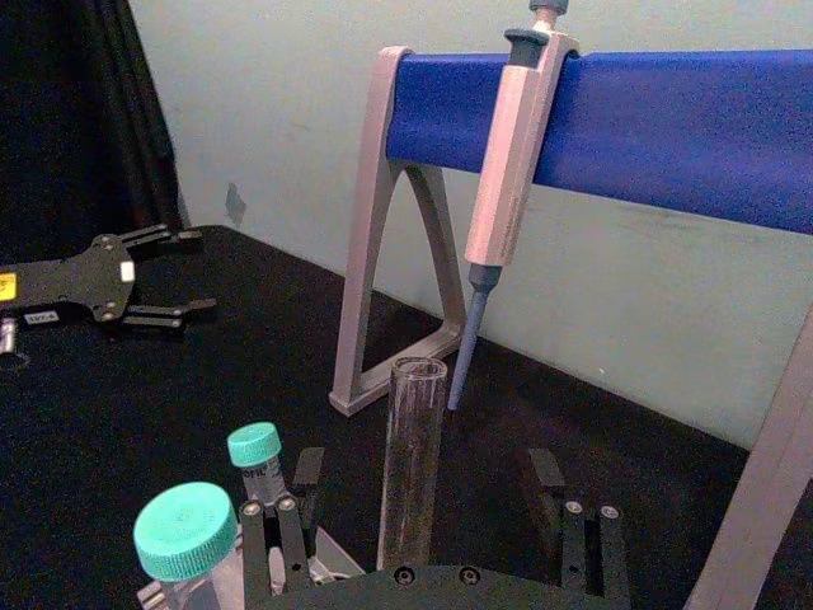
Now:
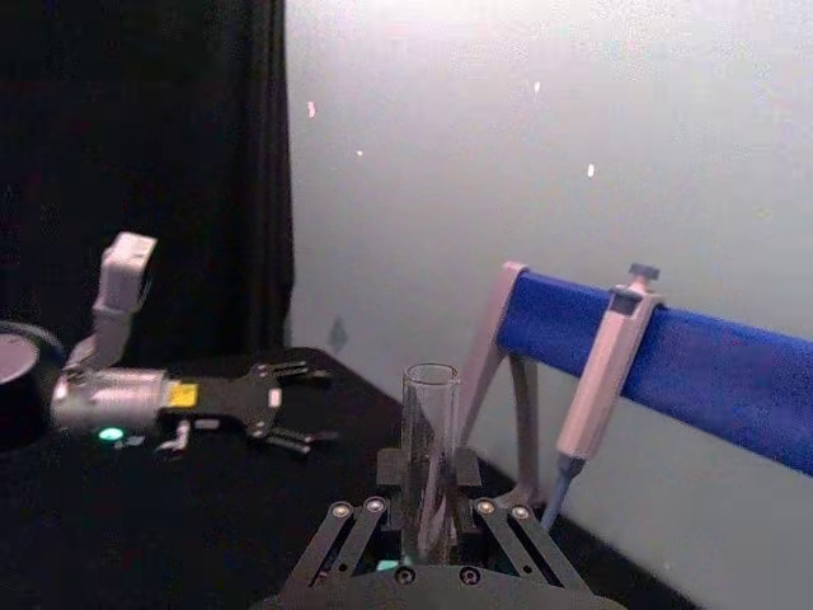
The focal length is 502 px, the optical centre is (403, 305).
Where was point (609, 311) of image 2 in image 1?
[507, 67]
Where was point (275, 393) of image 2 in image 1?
[127, 266]
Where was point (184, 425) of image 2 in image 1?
[9, 322]
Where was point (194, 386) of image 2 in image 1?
[13, 276]
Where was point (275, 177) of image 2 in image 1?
[111, 20]
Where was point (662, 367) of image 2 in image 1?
[581, 134]
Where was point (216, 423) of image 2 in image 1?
[54, 314]
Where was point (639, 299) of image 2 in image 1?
[544, 41]
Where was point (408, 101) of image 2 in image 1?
out of view
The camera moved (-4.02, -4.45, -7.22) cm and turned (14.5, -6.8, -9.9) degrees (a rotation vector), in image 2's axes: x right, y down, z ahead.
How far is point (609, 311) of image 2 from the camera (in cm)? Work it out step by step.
Match in image 1: (507, 67)
Lens distortion: small
Corrected for the turn = (507, 67) rotated by (-14.5, 6.8, 9.9) degrees = (588, 228)
Shift in y = 228 − 311 = -83 px
Pixels from centre = 228 − 305 = -77 px
Depth = (focal length × move down − pixels from centre × move ahead) ÷ shift = (502 × (-4.45) − (-77) × (-7.22)) ÷ (-83) = (-2233.9 − 555.94) ÷ (-83) = -2789.84 ÷ (-83) = 33.6 cm
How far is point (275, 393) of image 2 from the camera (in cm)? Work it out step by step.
Match in image 1: (127, 266)
Lens distortion: small
Corrected for the turn = (127, 266) rotated by (-14.5, 6.8, 9.9) degrees = (199, 352)
Shift in x = 199 − 275 = -76 px
Pixels from centre = 199 − 403 = -204 px
Depth = (focal length × move right − pixels from centre × move ahead) ÷ shift = (502 × (-4.02) − (-204) × (-7.22)) ÷ (-76) = (-2018.04 − 1472.88) ÷ (-76) = -3490.92 ÷ (-76) = 45.9 cm
